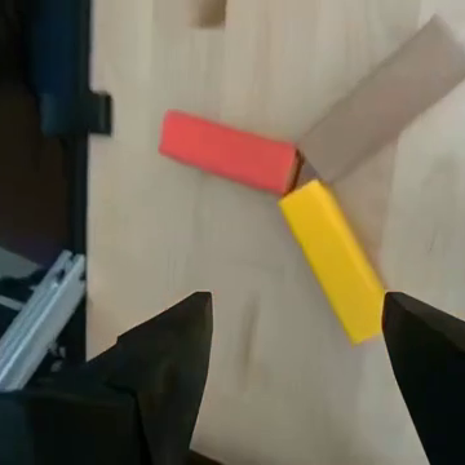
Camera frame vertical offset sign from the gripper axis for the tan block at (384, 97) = up
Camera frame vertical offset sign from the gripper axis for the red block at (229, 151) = up
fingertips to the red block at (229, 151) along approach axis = 0.109m
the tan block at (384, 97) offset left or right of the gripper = 0.040m right
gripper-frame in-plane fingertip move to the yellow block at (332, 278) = 0.020m right and 0.028m down
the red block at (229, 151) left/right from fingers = 0.027m left
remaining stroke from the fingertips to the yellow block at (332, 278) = 0.073m
